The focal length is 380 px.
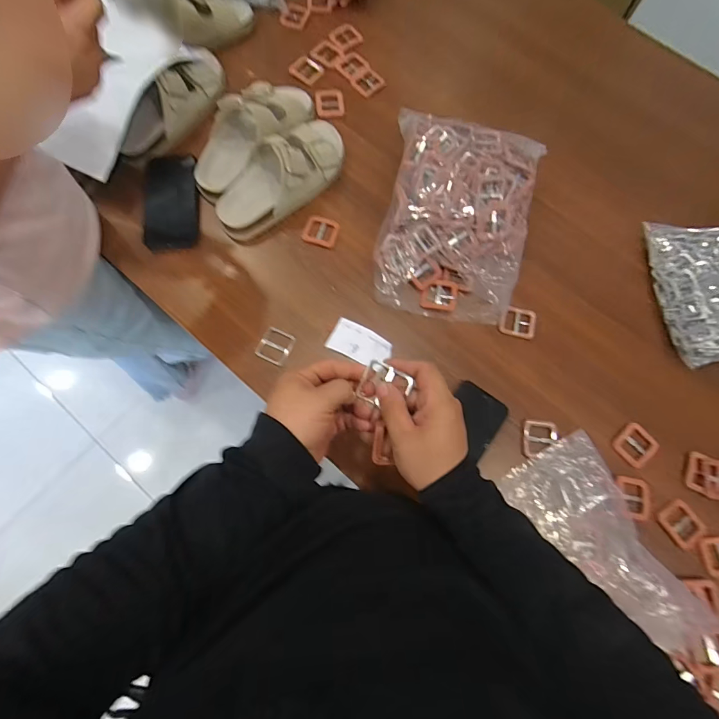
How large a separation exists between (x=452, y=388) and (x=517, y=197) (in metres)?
0.29

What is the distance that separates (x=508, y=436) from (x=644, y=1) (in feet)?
3.69

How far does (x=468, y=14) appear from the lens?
72.4 centimetres

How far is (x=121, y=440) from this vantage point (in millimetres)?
1179

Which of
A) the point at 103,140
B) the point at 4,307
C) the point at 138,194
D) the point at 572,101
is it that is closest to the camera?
the point at 4,307

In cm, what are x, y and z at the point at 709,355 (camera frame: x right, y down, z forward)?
(48.1, -0.5, 52.0)

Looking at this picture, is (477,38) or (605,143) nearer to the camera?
(605,143)

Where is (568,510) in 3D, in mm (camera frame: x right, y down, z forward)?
(267, 193, 484)

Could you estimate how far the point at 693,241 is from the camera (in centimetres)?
54.8

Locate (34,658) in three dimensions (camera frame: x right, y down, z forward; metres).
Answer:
(-0.184, 0.170, 0.215)

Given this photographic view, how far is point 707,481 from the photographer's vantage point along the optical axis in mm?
505

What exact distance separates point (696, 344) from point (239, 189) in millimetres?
695

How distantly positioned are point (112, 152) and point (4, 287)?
250 millimetres

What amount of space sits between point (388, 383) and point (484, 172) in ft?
1.22

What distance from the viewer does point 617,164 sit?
2.080 ft

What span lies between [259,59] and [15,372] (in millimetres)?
1200

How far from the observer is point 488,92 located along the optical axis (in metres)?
0.72

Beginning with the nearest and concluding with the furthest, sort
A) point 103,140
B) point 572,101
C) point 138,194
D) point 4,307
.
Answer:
point 4,307 < point 103,140 < point 138,194 < point 572,101

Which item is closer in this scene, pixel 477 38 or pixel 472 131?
pixel 472 131

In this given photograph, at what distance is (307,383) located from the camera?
33.8cm

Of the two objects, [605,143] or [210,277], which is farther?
[605,143]

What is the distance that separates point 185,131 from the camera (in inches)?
24.40

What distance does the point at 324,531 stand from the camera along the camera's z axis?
32.0 cm
